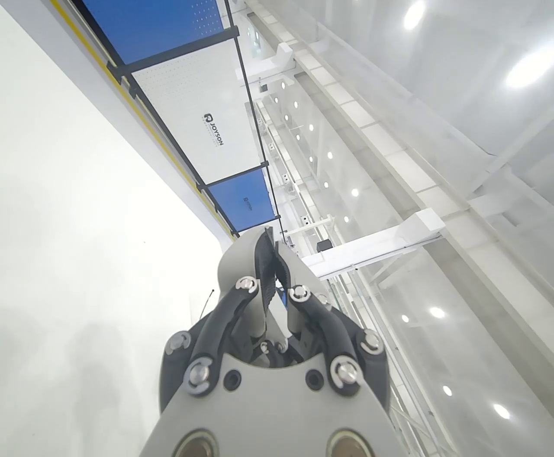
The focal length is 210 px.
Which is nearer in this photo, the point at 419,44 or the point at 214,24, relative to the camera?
the point at 214,24

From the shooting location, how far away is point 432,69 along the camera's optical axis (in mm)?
2756

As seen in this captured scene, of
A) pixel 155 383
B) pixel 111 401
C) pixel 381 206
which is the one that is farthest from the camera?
pixel 381 206

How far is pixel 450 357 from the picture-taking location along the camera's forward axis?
3564 mm

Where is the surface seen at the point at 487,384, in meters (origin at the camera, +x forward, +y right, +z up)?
(2.913, 3.454, -2.313)

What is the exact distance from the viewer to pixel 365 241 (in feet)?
11.26

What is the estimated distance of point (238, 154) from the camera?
7.807 feet

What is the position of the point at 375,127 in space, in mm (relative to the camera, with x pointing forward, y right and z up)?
(3886, 2040, 2270)

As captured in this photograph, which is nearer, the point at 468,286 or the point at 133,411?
the point at 133,411

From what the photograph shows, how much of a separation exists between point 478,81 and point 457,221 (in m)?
1.77

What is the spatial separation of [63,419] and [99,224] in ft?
0.71

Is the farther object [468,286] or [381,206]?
[381,206]

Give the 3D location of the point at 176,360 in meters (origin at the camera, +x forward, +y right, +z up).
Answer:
(0.071, -0.035, -0.043)

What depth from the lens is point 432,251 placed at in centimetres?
327.9

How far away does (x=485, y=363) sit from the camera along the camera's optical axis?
2.90m

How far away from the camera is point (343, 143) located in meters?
5.00

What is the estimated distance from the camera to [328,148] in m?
5.63

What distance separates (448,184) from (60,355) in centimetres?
417.3

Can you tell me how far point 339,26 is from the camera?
161.06 inches

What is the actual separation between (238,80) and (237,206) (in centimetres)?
173.8

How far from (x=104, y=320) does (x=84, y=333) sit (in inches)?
1.14

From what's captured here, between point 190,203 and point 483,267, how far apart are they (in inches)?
144.56

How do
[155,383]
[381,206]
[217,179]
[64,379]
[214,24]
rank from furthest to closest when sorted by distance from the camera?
[381,206]
[217,179]
[214,24]
[155,383]
[64,379]
